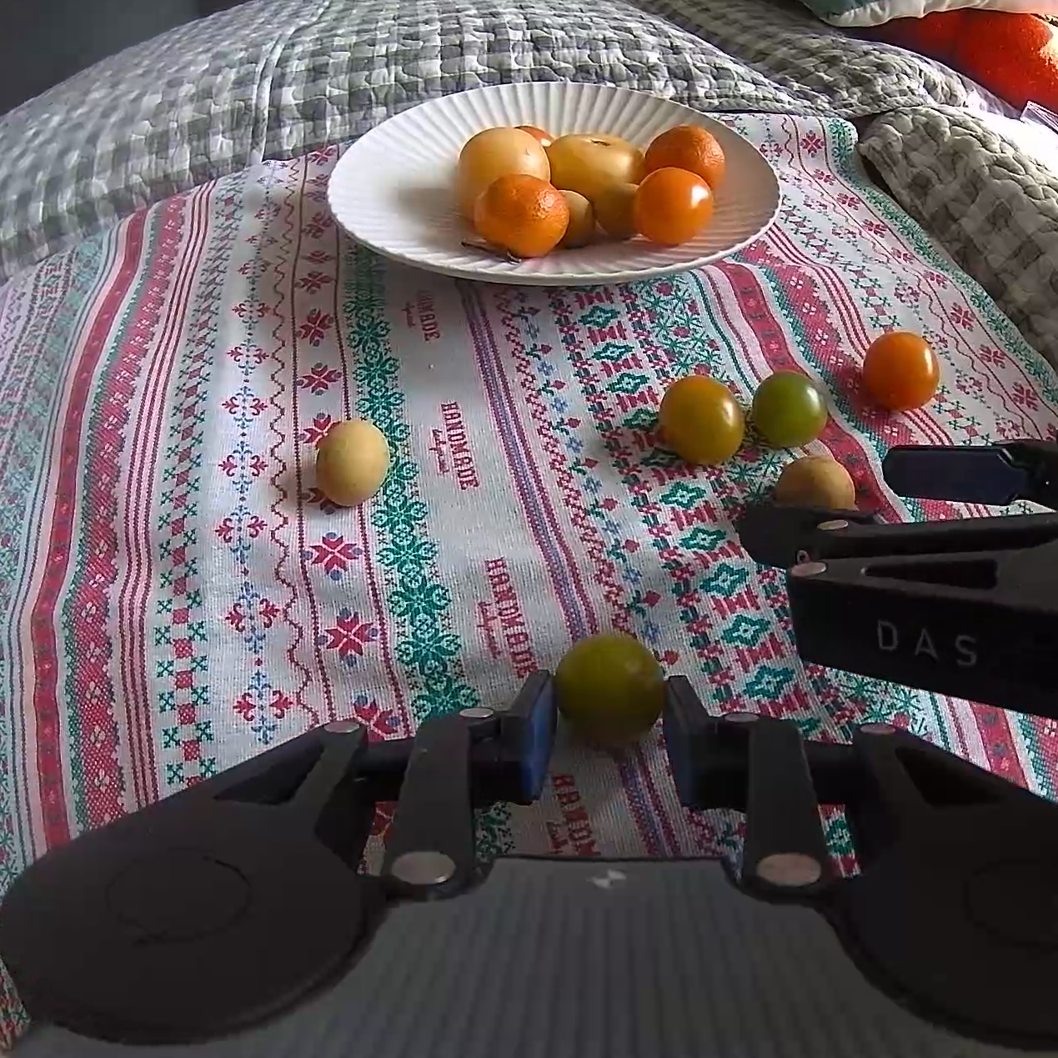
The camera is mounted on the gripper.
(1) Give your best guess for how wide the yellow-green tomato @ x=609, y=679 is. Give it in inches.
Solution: About 1.1 in
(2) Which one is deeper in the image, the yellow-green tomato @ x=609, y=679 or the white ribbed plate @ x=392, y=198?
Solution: The white ribbed plate
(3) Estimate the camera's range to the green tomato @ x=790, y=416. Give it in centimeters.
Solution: About 21.0 cm
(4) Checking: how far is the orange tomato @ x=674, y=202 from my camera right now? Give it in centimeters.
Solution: About 22.5 cm
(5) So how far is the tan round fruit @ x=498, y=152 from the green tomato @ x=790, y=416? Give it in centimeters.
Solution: About 16.8 cm
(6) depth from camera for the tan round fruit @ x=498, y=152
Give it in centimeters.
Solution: About 22.8 cm
